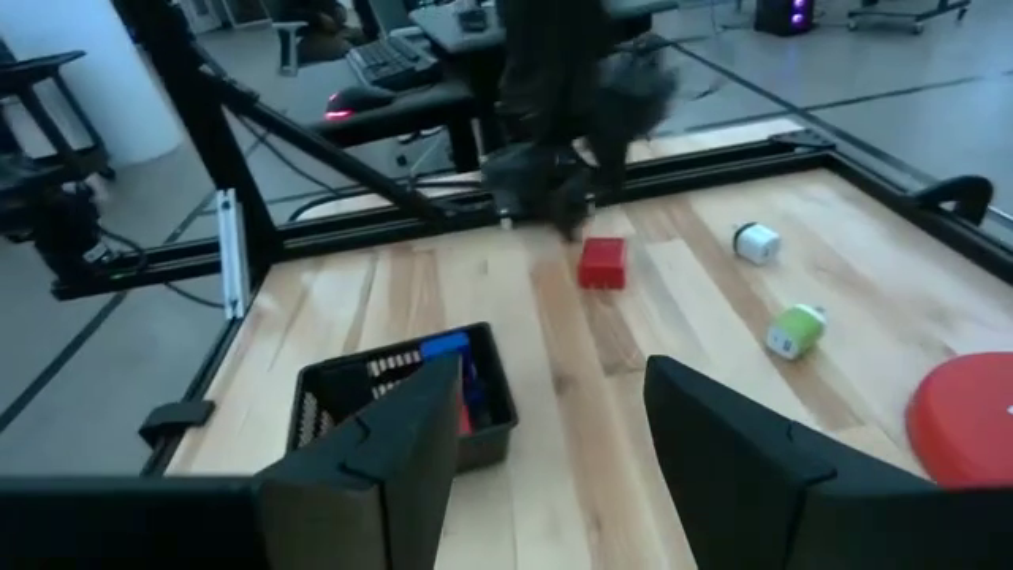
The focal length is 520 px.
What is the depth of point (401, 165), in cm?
323.7
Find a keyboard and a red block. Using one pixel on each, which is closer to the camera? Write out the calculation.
Keyboard: pixel (396, 65), depth ≈ 106.8 cm
Red block: pixel (603, 255), depth ≈ 51.9 cm
Comparison: 51.9 < 106.8
Answer: red block
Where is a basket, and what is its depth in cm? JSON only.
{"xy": [342, 382], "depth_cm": 39.7}
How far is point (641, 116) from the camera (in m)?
0.355
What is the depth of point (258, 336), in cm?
53.9
